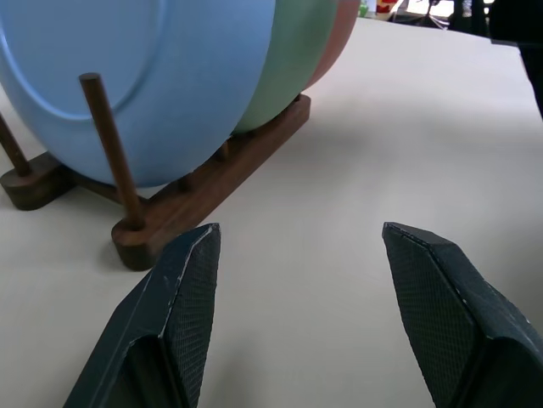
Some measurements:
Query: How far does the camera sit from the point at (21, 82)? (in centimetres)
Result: 16.9 cm
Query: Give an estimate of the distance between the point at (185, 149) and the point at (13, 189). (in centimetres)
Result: 11.5 cm
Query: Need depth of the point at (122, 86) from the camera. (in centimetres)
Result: 14.5 cm
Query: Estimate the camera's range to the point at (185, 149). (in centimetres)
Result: 16.0 cm
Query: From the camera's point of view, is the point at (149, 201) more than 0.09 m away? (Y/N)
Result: Y
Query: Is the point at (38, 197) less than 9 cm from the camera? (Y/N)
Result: N
